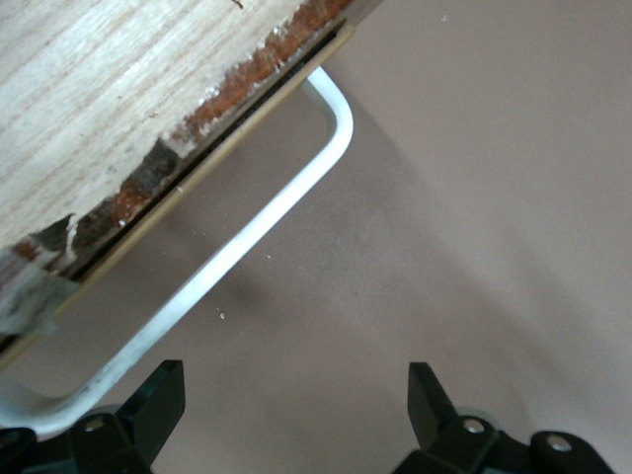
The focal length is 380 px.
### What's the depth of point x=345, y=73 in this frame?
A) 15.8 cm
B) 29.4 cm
B

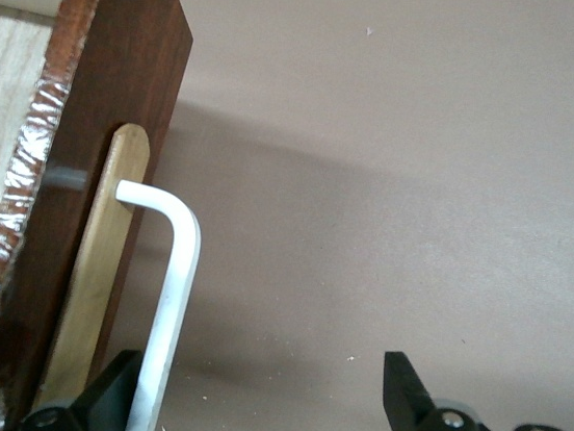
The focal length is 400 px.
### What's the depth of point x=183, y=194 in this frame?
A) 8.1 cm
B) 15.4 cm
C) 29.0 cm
C

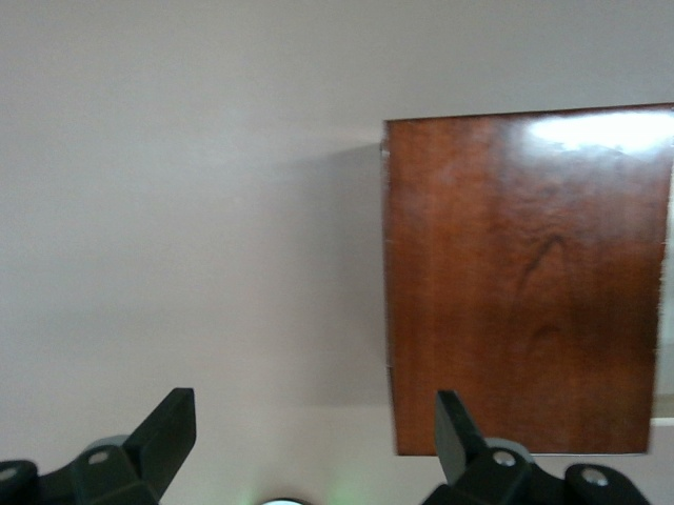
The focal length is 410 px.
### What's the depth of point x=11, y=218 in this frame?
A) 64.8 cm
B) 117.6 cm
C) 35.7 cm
A

